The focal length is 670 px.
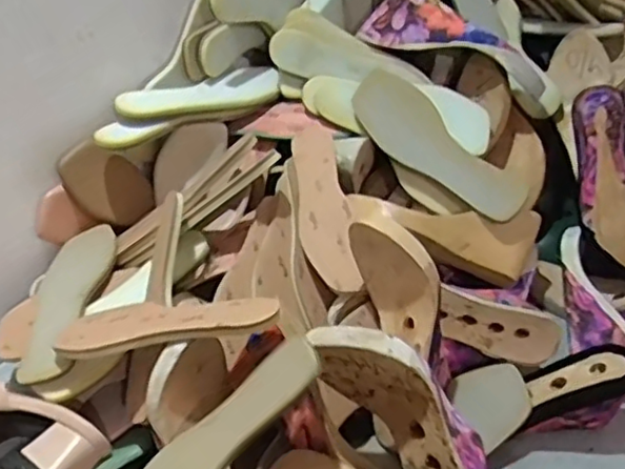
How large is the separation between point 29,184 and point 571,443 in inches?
25.94

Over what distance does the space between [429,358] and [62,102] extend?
19.29 inches

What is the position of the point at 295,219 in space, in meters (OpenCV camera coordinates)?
(-0.019, -0.016, 0.757)

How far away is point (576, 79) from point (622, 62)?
60mm

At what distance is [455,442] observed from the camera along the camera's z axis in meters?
0.589

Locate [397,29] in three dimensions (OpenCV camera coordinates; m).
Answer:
(0.106, -0.254, 0.852)

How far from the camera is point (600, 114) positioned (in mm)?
784

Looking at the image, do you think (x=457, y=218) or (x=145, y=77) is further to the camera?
(x=145, y=77)

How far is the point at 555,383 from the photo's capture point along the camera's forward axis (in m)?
0.673

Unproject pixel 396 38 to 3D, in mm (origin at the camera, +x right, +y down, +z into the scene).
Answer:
(106, -245, 856)

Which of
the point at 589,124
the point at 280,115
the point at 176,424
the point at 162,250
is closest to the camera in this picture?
the point at 176,424

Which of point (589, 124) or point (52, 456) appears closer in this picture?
point (52, 456)

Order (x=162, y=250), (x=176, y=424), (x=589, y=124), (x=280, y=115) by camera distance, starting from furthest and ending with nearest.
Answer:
(x=280, y=115) > (x=589, y=124) > (x=162, y=250) > (x=176, y=424)

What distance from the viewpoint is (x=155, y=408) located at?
57.5cm

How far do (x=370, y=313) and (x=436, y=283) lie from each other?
9.0cm

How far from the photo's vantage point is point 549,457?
0.668 meters

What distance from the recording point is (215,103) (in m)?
0.830

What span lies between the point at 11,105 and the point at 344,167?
370 mm

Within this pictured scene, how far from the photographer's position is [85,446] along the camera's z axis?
0.621 meters

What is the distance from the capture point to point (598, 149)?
2.570 ft

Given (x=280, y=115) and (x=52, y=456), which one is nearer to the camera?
(x=52, y=456)

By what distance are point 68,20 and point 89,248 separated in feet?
0.828

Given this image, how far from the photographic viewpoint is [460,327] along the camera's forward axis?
0.709 metres
